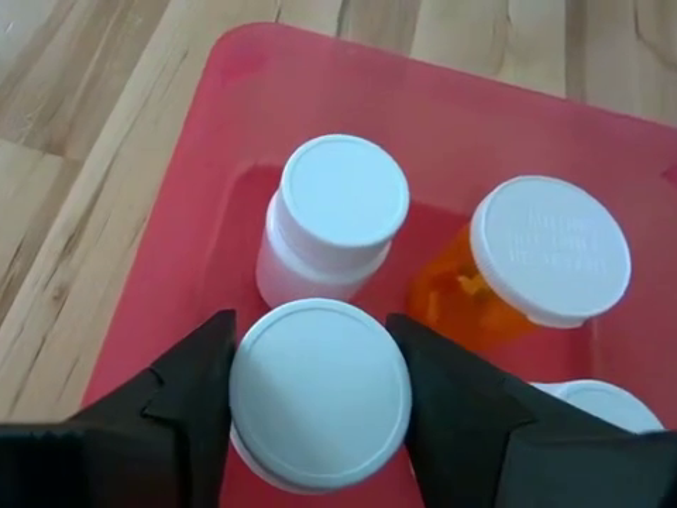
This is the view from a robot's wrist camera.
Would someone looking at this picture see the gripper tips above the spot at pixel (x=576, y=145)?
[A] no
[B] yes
[A] no
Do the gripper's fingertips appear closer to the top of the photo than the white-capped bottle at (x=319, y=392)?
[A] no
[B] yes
[B] yes
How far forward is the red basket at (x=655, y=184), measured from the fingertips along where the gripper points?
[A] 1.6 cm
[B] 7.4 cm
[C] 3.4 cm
[B] 7.4 cm
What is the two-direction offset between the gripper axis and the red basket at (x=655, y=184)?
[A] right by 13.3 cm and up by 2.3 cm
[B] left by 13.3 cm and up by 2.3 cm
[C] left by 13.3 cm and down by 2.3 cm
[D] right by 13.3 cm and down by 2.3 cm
[A] right by 13.3 cm and up by 2.3 cm
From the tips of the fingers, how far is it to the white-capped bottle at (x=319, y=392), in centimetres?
2.4 cm
